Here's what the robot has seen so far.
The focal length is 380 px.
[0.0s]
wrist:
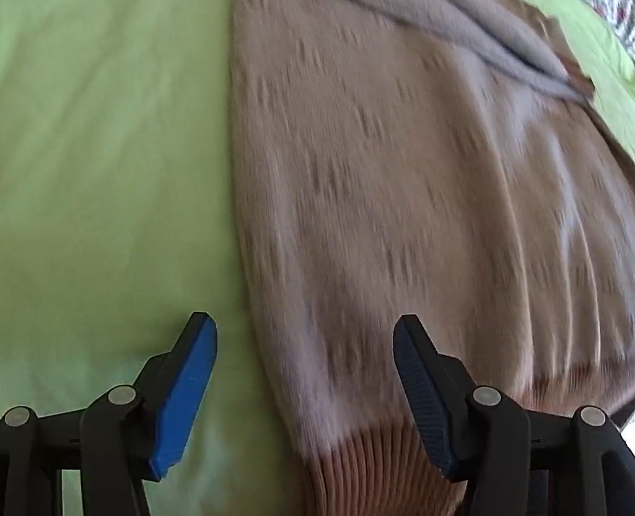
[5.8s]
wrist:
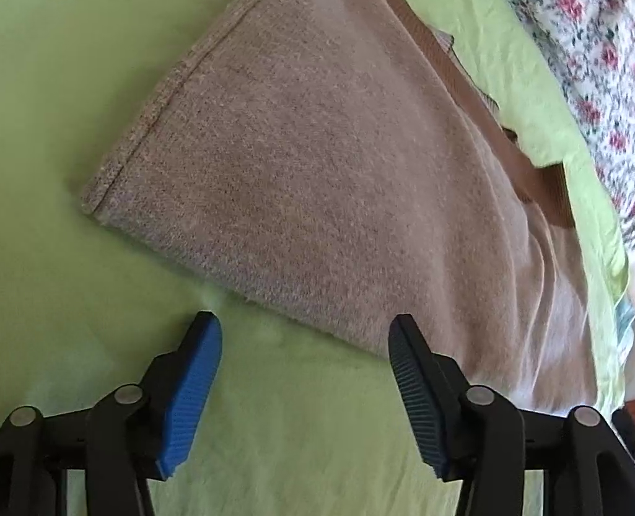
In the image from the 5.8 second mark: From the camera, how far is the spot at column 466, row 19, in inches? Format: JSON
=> {"result_in": 13.3}
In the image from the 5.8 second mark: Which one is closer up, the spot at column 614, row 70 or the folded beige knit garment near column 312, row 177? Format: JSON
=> {"result": "folded beige knit garment near column 312, row 177"}
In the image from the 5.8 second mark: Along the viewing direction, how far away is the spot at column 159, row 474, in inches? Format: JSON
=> {"result_in": 2.6}
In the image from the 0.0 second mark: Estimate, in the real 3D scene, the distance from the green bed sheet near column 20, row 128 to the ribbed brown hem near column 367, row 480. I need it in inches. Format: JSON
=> {"result_in": 7.8}
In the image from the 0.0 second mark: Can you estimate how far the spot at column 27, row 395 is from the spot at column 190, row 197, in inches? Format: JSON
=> {"result_in": 3.9}
